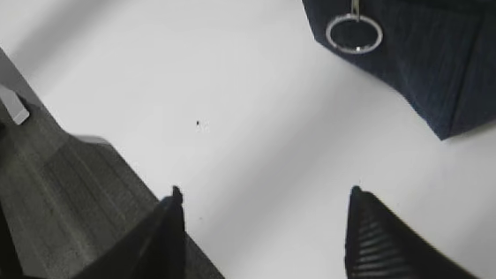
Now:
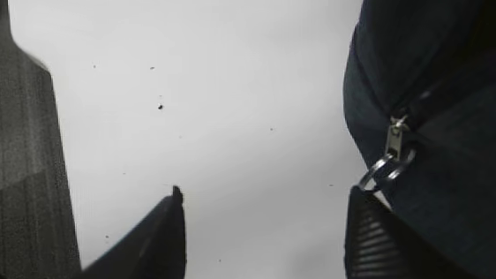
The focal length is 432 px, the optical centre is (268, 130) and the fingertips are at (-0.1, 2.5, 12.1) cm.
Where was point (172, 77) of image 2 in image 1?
[201, 99]
